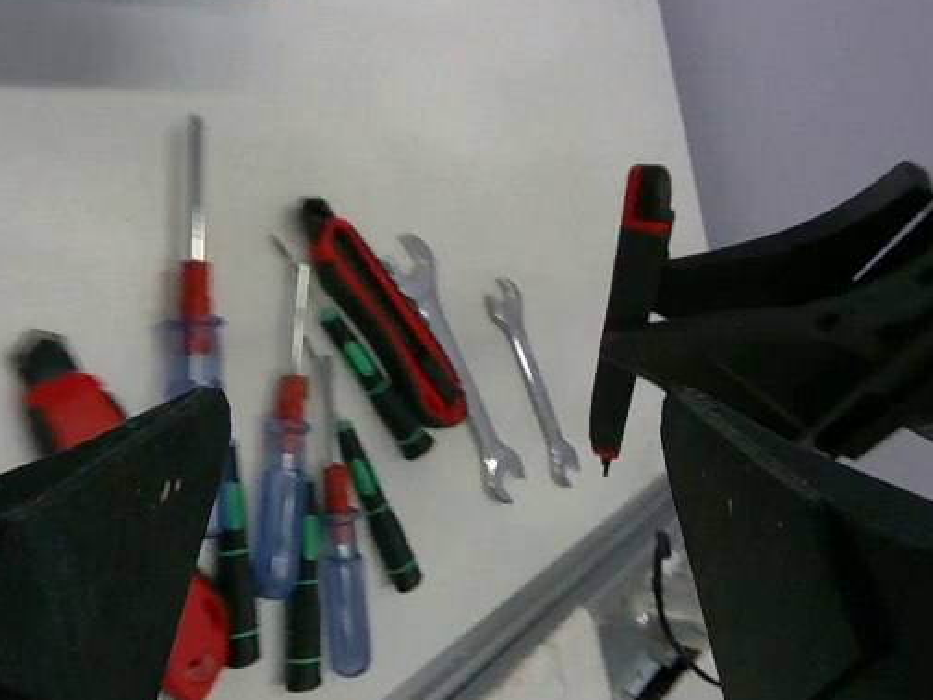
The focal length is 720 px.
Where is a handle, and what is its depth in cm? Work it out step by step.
Position in the image: (385, 527)
Edge pixels: (340, 424), (411, 590)
Apparent size = sqrt((411 - 340)**2 + (590 - 424)**2) = 181 px
True size ~ 9.8 cm
Depth = focal length * true size / apparent size = 720 * 9.8 / 181 = 39.0 cm
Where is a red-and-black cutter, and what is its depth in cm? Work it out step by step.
Position in the image: (351, 276)
Edge pixels: (301, 204), (457, 421)
Apparent size = sqrt((457 - 301)**2 + (421 - 204)**2) = 267 px
True size ~ 15.3 cm
Depth = focal length * true size / apparent size = 720 * 15.3 / 267 = 41.3 cm
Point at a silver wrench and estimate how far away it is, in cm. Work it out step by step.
Position in the image: (505, 305)
Edge pixels: (497, 283), (568, 485)
Apparent size = sqrt((568 - 497)**2 + (485 - 283)**2) = 214 px
True size ~ 15.6 cm
Depth = focal length * true size / apparent size = 720 * 15.6 / 214 = 52.5 cm
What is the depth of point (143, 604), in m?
0.112
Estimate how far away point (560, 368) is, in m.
0.540
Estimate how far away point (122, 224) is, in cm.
30.8
